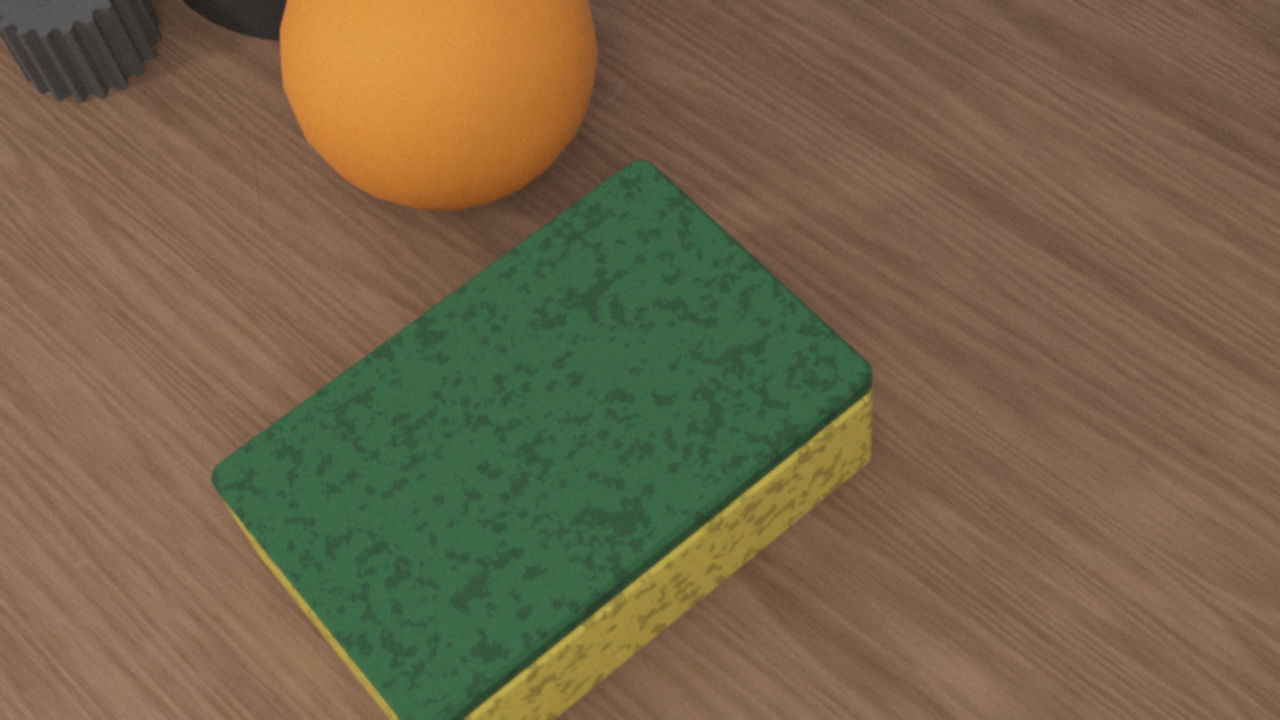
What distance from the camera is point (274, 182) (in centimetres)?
42.4

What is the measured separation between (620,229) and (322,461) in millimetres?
73

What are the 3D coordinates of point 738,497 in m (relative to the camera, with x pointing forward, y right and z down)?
(0.338, 0.018, 0.025)

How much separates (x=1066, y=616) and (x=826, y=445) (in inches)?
2.20

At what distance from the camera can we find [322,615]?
33.0cm

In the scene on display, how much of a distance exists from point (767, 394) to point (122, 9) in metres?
0.189

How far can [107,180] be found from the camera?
1.406 feet

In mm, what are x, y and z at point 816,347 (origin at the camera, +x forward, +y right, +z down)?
(347, 33, -2)

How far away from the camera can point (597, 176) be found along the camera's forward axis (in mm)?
415

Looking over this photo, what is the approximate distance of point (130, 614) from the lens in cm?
37.2

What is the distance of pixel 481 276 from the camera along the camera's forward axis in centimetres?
36.2

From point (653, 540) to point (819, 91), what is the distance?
0.135 m

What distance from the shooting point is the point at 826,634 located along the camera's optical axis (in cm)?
35.6

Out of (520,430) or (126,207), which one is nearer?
(520,430)

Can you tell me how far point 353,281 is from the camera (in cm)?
40.8

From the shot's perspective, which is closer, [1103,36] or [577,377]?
[577,377]

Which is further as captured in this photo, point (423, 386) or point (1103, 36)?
point (1103, 36)
